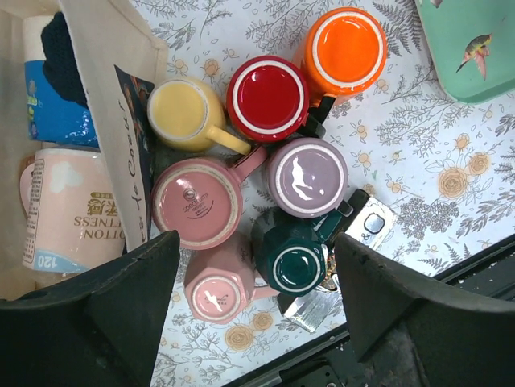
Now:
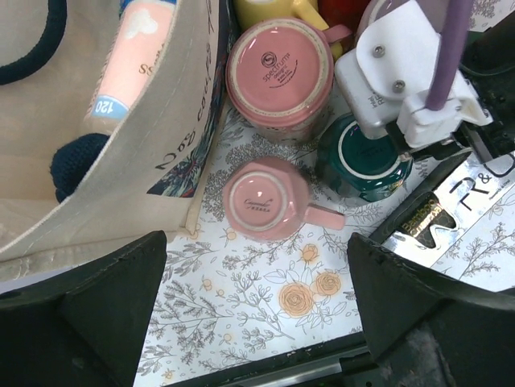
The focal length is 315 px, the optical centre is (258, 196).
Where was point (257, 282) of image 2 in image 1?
[205, 331]
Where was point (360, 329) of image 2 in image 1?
[292, 349]
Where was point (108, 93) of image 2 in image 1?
[47, 248]
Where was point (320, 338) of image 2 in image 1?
[262, 361]
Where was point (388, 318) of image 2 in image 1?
on the gripper
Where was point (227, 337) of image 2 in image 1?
[187, 378]
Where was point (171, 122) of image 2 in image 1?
hidden
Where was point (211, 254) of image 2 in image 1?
hidden
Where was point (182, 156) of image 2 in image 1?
hidden
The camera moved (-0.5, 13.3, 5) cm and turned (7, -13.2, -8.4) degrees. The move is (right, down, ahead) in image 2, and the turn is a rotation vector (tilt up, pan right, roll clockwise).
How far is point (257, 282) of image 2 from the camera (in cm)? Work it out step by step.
Same point in image 1: (205, 331)
Lens distortion: small
Without the rotation = (205, 331) rotated by (-7, 13.2, 8.4) degrees = (254, 372)
Shift in y = 372 - 282 = 90 px
Pixels from centre = 372 - 196 = 176 px
Depth = (focal length * move down - pixels from centre * move ahead) / shift = (315 * 13.3 - 176 * 5) / 90 = (4189.5 - 880) / 90 = 3309.5 / 90 = 36.8 cm
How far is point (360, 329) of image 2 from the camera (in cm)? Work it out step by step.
Same point in image 1: (292, 349)
Lens distortion: small
Without the rotation = (292, 349) rotated by (-7, 13.2, 8.4) degrees = (345, 418)
Shift in y = 418 - 329 = 89 px
Pixels from centre = 418 - 196 = 222 px
Depth = (focal length * move down - pixels from centre * move ahead) / shift = (315 * 13.3 - 222 * 5) / 89 = (4189.5 - 1110) / 89 = 3079.5 / 89 = 34.6 cm
